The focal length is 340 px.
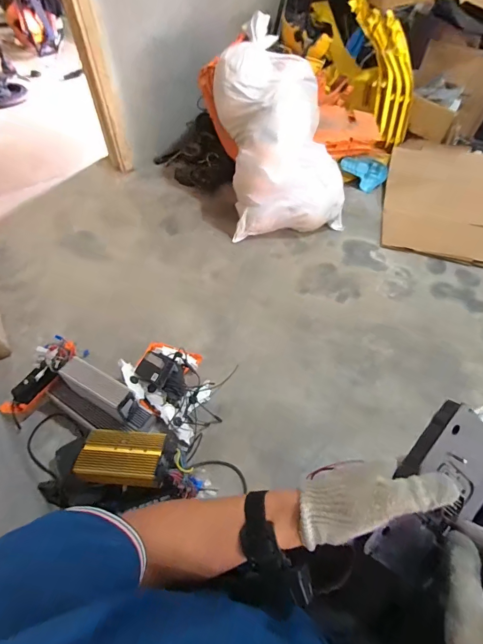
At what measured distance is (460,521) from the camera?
364 mm

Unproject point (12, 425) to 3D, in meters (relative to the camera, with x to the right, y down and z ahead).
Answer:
(-0.707, 0.321, 1.047)

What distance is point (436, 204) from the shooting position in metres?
1.808

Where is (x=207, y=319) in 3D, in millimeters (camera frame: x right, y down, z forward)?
(-136, -11, 1346)

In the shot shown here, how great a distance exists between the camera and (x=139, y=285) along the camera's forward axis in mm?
1370

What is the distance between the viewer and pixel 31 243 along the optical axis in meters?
1.591

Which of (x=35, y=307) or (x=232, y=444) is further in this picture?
(x=35, y=307)

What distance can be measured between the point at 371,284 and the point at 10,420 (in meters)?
1.418

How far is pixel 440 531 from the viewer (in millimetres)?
365

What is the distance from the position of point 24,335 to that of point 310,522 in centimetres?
125.8

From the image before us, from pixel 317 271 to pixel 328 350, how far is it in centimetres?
38.9

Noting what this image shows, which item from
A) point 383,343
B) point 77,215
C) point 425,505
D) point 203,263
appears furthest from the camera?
point 77,215

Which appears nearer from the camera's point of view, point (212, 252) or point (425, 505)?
point (425, 505)

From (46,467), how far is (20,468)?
0.444 feet

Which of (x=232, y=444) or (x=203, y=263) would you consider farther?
(x=203, y=263)

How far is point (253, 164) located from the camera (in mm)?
1388

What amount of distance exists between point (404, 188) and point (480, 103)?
0.657 metres

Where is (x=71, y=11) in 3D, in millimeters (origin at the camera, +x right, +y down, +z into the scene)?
(-665, -1216, 1319)

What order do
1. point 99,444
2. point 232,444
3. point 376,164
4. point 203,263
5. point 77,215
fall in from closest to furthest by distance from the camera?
point 99,444
point 232,444
point 203,263
point 77,215
point 376,164

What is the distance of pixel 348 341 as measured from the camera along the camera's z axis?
1268 mm

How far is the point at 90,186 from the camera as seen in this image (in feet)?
5.752

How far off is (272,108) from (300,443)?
119.8 cm

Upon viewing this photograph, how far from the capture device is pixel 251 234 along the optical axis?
5.095 ft
